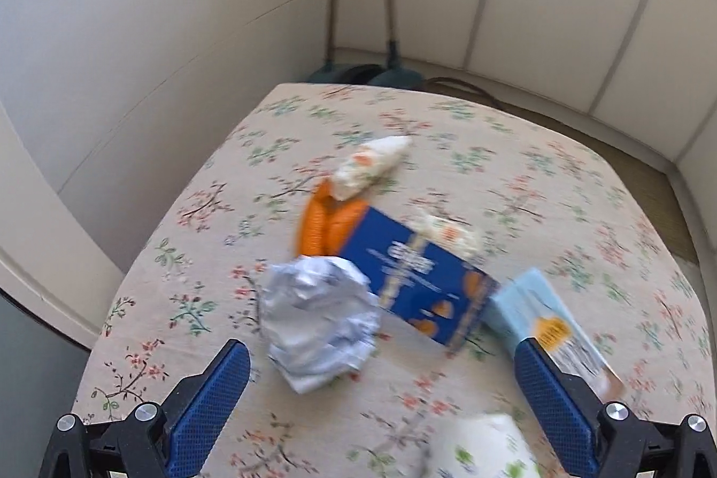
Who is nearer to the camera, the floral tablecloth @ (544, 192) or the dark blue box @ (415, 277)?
dark blue box
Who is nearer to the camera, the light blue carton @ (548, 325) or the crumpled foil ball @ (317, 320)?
crumpled foil ball
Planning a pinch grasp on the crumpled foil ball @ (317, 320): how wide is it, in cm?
6.8
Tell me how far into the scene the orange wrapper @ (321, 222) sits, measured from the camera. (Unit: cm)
24.3
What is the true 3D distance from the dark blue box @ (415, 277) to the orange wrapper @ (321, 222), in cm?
8.3
